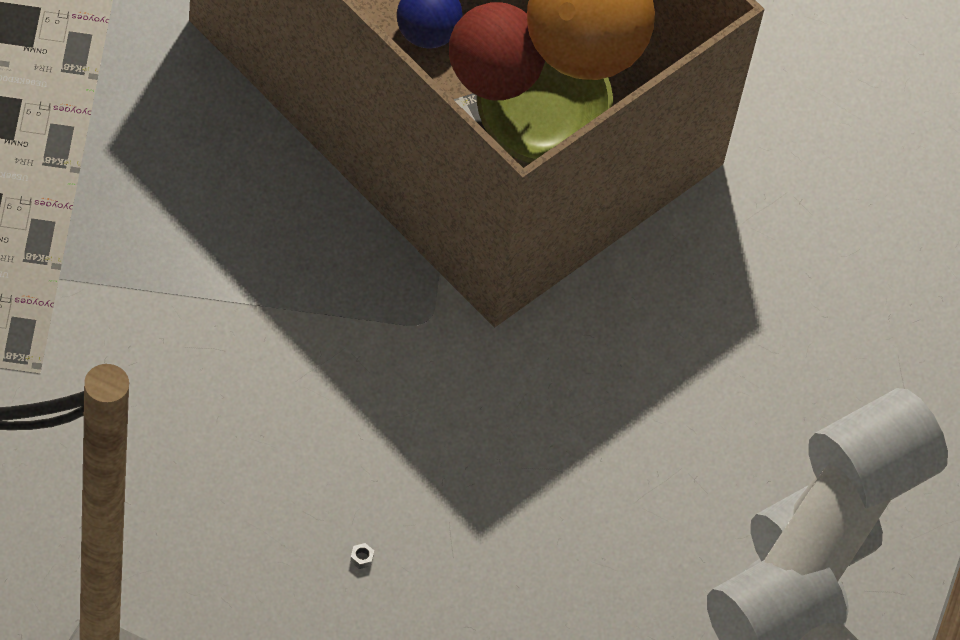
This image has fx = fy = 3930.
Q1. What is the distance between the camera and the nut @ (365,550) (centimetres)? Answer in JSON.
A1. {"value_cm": 236}

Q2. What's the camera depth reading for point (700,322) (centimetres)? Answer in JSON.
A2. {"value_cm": 247}

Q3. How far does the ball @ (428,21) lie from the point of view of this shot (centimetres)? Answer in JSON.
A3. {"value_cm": 253}

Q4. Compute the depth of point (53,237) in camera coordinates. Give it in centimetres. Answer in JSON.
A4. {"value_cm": 246}

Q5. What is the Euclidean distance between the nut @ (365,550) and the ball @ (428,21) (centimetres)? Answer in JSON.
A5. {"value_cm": 37}

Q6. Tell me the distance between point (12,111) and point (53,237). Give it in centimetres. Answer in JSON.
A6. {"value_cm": 10}

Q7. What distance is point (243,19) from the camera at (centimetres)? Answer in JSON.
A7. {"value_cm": 249}

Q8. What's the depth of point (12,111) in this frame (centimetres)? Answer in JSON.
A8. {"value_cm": 251}

